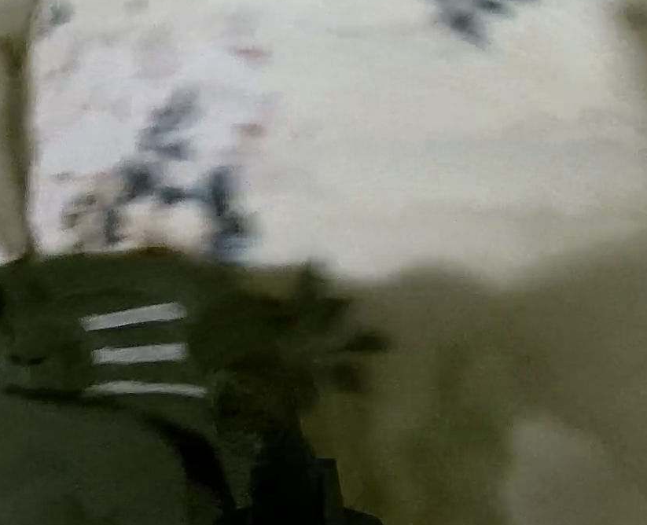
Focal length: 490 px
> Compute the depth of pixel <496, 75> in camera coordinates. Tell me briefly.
I'd estimate 0.146 m.
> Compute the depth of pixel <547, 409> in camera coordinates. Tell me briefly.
I'd estimate 0.138 m.
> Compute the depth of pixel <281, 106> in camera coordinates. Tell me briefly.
I'd estimate 0.192 m.
